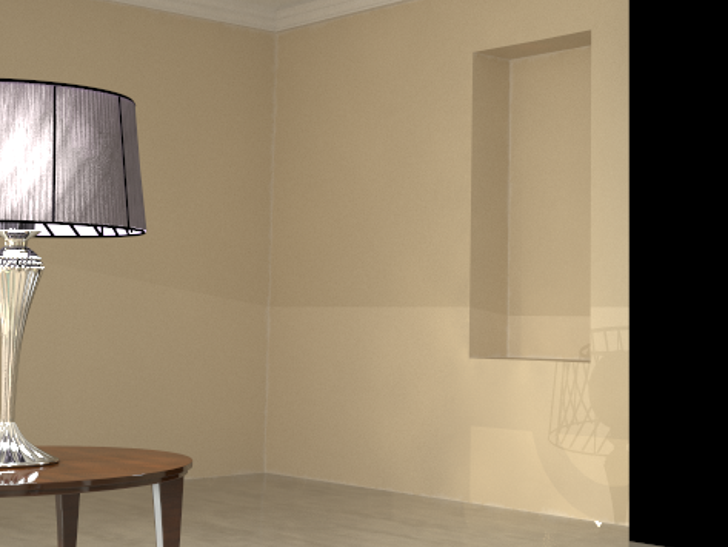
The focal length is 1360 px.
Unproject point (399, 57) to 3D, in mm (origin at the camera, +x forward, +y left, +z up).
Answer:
(6329, -164, 1005)

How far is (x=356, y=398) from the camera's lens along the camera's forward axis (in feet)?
21.3

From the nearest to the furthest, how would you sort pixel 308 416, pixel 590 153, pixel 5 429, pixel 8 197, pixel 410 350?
pixel 8 197
pixel 5 429
pixel 590 153
pixel 410 350
pixel 308 416

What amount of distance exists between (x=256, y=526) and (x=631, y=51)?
2252 millimetres

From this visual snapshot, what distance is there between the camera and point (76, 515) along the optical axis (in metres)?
2.91

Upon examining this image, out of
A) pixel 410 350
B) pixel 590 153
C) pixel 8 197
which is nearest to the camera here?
pixel 8 197

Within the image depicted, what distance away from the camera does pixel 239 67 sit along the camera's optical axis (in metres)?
6.96

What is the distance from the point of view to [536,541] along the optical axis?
191 inches

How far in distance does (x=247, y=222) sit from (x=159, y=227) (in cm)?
50

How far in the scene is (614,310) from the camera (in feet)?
17.3

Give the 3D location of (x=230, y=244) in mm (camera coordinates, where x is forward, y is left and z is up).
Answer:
(6924, 660, 151)

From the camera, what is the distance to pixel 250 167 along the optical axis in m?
7.00

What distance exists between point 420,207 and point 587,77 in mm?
987

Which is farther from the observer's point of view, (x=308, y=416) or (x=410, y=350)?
(x=308, y=416)

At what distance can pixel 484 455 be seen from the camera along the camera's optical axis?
5807mm

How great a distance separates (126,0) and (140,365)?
1722 millimetres

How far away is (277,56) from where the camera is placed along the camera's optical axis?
7.09 metres

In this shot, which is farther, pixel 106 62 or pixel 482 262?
pixel 106 62

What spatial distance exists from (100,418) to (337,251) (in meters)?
1.32

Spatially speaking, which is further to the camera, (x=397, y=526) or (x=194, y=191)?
(x=194, y=191)

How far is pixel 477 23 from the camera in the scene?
5918 mm

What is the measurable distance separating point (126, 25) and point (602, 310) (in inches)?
108

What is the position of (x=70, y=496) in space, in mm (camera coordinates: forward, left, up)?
(2902, 591, -450)
